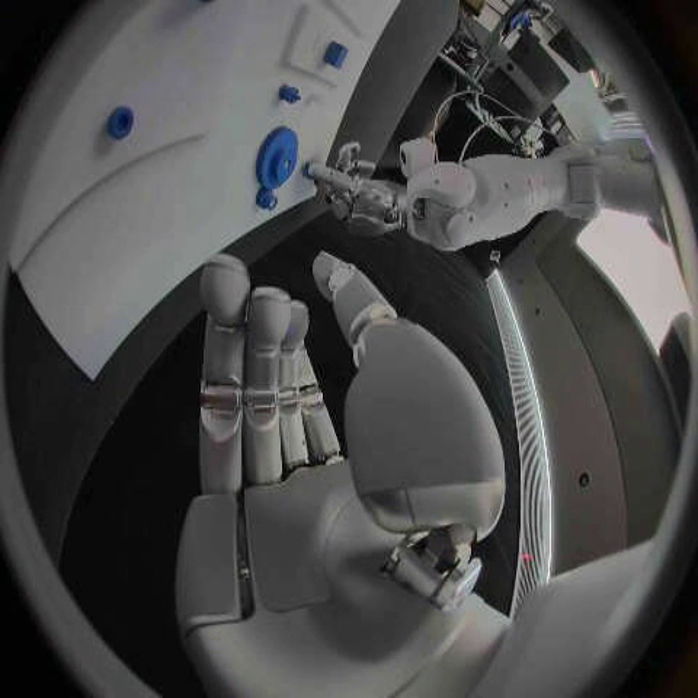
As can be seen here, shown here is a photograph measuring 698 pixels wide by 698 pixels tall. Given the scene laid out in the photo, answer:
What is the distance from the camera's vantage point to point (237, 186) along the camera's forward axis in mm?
154

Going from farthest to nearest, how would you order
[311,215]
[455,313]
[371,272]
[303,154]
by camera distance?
[455,313]
[371,272]
[311,215]
[303,154]

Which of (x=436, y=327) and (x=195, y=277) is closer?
(x=195, y=277)

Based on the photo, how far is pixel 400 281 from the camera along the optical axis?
122.7cm

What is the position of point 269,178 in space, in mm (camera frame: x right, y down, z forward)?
(-80, -149, 174)

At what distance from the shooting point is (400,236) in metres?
1.520

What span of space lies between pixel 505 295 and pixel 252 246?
2.743 metres

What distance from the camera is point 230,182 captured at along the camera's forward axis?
0.142 m

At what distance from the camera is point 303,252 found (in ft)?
3.148

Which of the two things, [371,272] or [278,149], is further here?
[371,272]

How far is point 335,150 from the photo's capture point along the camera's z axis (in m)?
0.295

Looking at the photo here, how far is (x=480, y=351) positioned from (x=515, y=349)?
0.630m

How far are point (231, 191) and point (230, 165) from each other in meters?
0.025

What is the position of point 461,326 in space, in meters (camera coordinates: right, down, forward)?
(0.937, -0.139, 1.376)

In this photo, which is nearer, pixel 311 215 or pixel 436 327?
pixel 311 215

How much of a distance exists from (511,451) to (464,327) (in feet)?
2.835

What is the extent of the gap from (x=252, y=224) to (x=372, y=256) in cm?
109.6

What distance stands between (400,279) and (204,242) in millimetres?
1232

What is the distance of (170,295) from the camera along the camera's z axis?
0.509 feet

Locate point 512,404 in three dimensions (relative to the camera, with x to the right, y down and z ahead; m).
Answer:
(1.491, 0.399, 1.308)

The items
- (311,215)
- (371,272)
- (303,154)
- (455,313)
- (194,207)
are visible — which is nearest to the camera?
(194,207)

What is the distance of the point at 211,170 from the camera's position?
115mm

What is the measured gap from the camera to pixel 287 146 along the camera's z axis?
15.9cm
